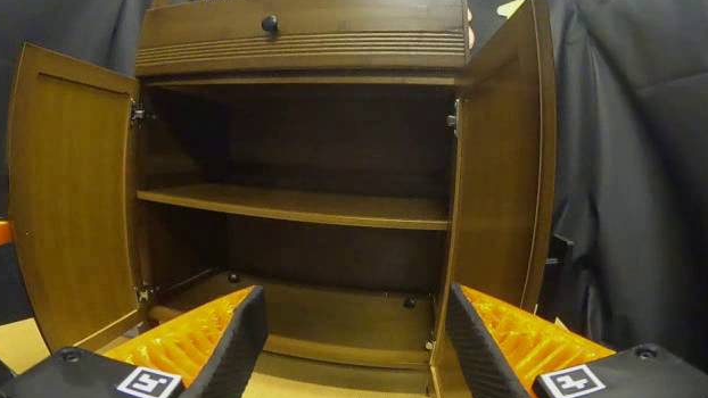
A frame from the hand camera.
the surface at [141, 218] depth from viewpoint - 62 centimeters.
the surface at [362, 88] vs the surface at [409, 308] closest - The surface at [362, 88].
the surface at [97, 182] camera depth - 51 centimeters.
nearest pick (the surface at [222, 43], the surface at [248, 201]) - The surface at [222, 43].
